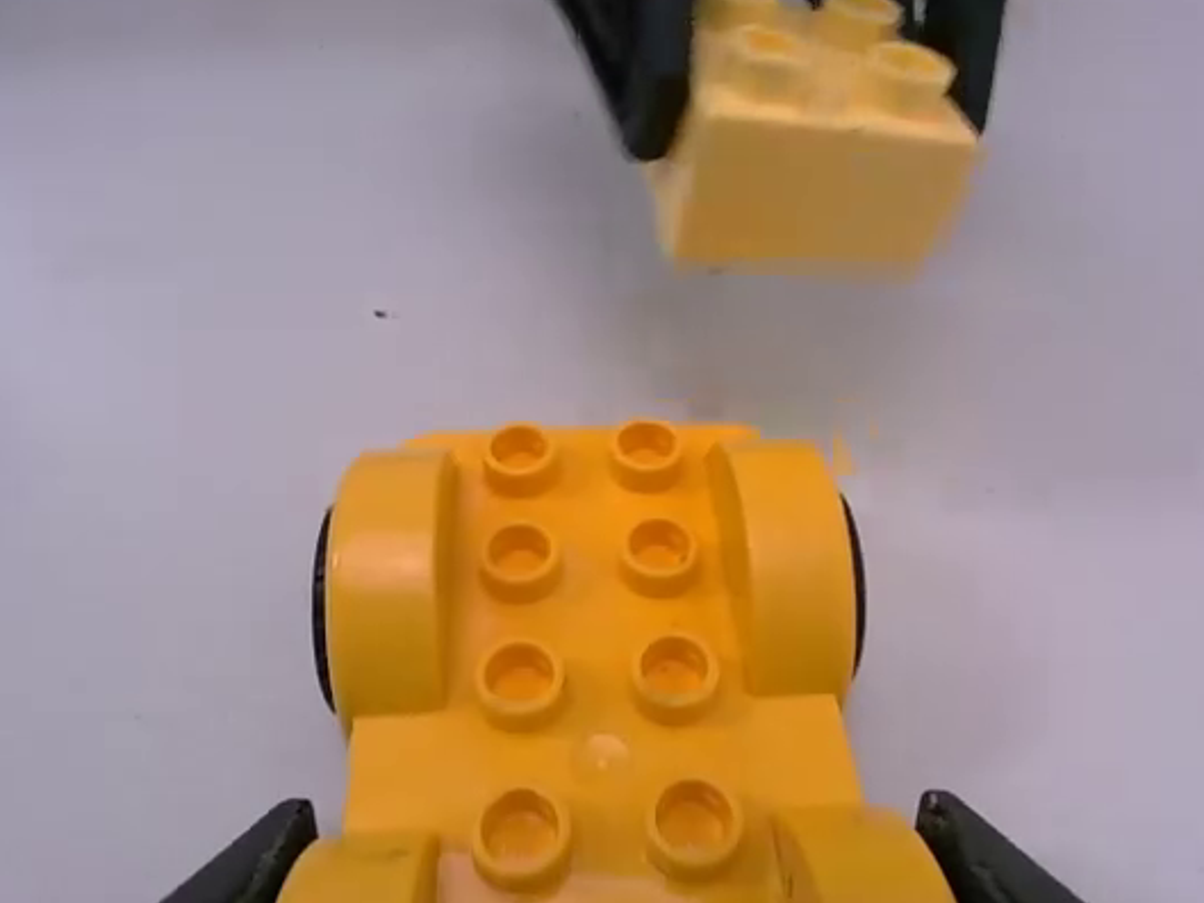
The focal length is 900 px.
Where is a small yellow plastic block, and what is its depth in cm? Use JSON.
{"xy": [825, 148], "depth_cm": 9.7}
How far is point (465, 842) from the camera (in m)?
0.08
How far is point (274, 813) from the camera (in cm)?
8.7
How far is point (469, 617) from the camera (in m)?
0.10
